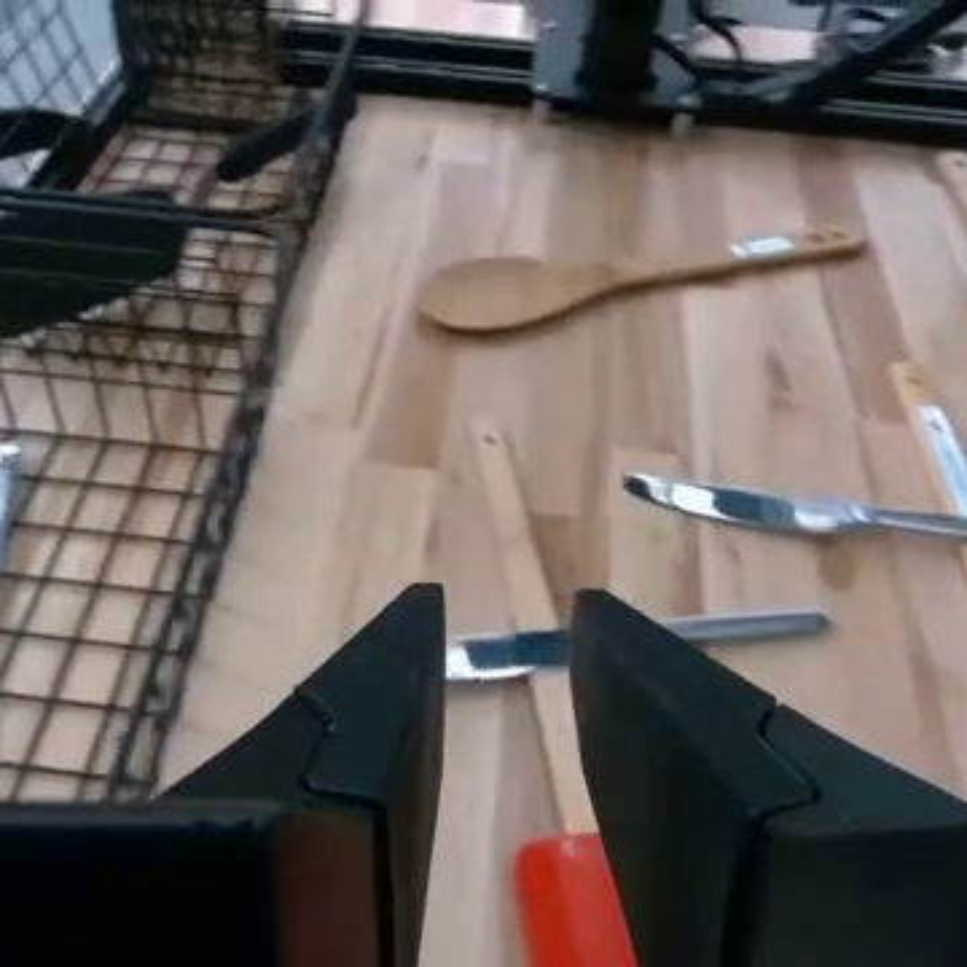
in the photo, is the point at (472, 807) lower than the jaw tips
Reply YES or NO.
YES.
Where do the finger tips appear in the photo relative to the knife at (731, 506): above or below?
The finger tips appear below the knife at (731, 506) in the photo.
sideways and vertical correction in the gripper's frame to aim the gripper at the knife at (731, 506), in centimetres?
The gripper should go 13.8 centimetres right and 10.0 centimetres down.
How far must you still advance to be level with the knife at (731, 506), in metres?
Still 0.313 metres.
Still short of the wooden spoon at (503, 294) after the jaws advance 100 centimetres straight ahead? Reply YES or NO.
NO
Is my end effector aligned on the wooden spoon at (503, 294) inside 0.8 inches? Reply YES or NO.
NO
